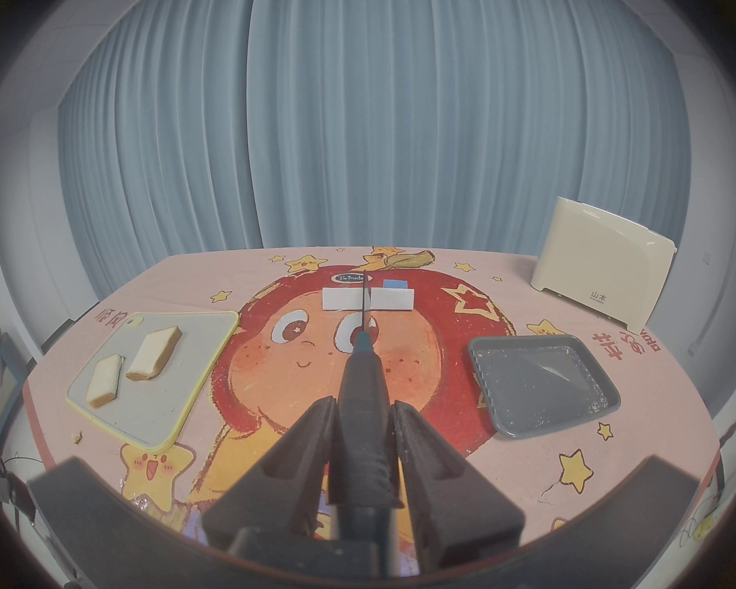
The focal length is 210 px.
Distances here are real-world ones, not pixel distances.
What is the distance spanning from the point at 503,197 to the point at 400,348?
99.0cm

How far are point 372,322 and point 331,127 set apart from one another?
35.06 inches

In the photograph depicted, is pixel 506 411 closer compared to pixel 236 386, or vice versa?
pixel 506 411

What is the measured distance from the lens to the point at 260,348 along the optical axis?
209 millimetres

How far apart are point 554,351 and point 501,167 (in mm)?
928

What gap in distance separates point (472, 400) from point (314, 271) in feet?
1.018

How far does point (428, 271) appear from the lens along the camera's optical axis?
0.365 m

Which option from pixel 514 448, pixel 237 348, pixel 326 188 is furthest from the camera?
pixel 326 188

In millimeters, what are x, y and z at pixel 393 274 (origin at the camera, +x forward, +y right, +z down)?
(355, 44, -34)

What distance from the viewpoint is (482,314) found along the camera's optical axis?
0.255m

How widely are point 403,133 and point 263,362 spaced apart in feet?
3.013

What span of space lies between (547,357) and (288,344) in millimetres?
282

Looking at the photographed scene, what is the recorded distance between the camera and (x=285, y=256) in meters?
0.438

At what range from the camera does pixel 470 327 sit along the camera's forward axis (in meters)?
0.235

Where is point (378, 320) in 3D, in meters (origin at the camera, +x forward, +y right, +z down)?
(0.250, 0.013, 0.031)

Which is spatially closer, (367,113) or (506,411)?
(506,411)

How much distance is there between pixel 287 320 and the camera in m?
0.251

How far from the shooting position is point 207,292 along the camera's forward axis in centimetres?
31.1

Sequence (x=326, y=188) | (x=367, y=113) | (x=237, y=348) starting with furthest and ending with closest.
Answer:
(x=326, y=188) > (x=367, y=113) > (x=237, y=348)

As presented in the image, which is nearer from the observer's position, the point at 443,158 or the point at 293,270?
the point at 293,270

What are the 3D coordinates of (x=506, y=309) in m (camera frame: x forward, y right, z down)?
(0.264, 0.195, 0.021)

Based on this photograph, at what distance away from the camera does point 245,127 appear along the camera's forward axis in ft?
2.324

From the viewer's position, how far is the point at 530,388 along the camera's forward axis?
0.496 feet
